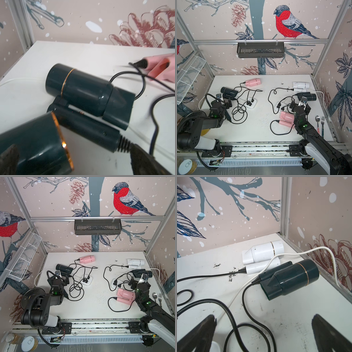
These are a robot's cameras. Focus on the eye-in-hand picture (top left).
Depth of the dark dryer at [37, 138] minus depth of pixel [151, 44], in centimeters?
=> -33.4 centimeters.
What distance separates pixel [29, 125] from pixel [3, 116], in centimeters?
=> 12.8 centimeters.
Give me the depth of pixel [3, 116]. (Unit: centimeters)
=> 20.7 centimeters.
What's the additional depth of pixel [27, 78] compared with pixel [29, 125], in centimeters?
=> 15.0 centimeters.
